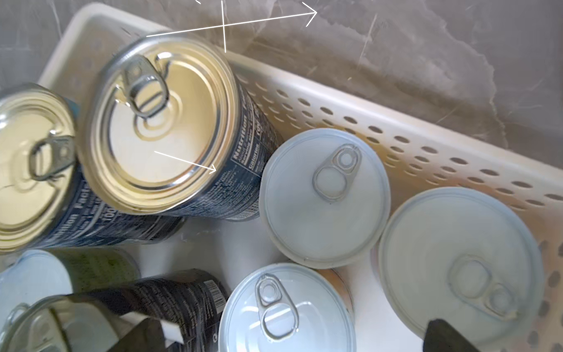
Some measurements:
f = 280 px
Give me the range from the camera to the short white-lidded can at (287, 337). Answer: 15.2 centimetres
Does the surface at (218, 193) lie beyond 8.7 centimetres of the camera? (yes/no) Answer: yes
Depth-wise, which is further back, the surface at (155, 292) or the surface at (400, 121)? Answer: the surface at (155, 292)
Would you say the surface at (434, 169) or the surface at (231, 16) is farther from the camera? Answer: the surface at (231, 16)
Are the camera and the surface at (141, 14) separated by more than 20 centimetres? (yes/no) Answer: yes
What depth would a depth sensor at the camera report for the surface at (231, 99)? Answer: 12.8 centimetres
